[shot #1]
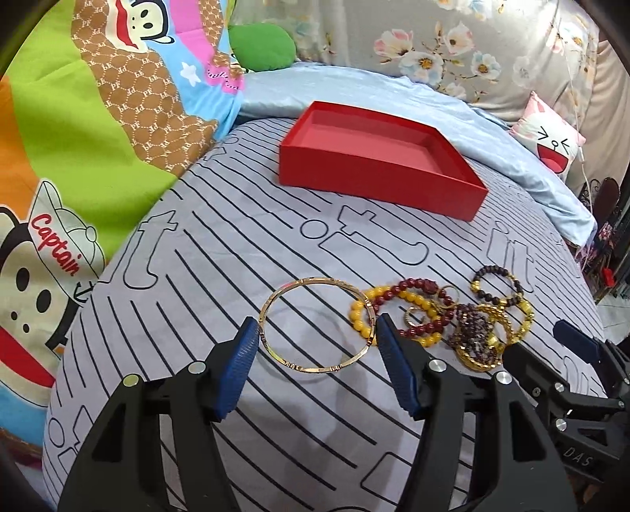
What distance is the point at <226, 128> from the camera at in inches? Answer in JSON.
{"estimate_in": 14.9}
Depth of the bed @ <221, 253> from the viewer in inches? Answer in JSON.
{"estimate_in": 7.4}
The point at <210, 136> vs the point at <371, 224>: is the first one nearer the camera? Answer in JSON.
{"estimate": false}
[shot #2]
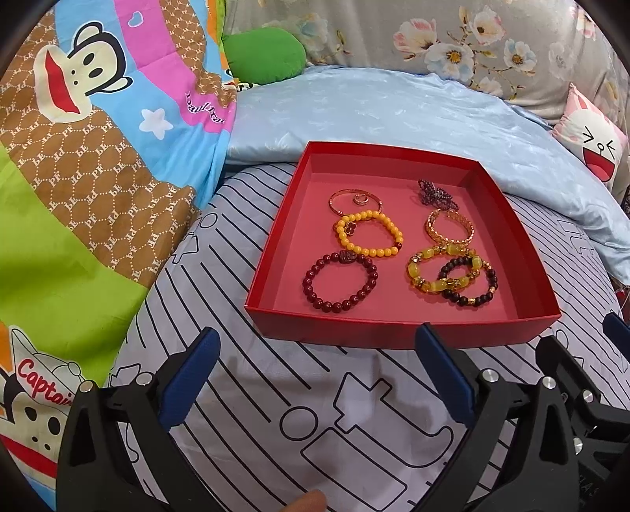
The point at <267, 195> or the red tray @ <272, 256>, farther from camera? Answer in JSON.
{"estimate": "point at <267, 195>"}
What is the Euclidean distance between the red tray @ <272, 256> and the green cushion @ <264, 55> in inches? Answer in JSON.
{"estimate_in": 33.1}
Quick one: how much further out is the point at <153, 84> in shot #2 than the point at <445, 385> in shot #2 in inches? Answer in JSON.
{"estimate_in": 7.6}
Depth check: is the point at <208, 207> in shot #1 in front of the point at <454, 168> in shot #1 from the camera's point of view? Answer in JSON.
{"estimate": true}
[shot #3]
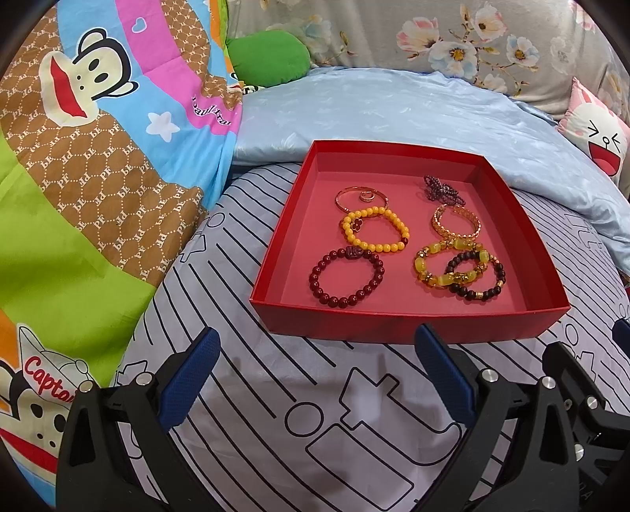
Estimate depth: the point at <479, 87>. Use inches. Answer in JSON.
{"estimate_in": 26.7}
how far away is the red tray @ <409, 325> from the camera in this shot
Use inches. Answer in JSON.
{"estimate_in": 5.3}
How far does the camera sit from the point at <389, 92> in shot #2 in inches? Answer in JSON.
{"estimate_in": 21.4}
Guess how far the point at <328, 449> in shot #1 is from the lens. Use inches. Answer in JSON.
{"estimate_in": 4.1}
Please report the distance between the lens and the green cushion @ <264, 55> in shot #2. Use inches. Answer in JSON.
{"estimate_in": 24.5}
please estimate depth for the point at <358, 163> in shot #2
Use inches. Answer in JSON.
{"estimate_in": 11.9}
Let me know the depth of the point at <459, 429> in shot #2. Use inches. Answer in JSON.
{"estimate_in": 4.6}
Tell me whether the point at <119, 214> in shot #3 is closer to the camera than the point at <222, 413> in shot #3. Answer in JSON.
{"estimate": false}
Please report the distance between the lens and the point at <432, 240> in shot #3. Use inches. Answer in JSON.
{"estimate_in": 8.9}
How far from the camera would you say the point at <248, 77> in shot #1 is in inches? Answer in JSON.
{"estimate_in": 23.7}
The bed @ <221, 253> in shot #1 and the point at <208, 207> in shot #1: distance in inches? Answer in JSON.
{"estimate_in": 2.6}
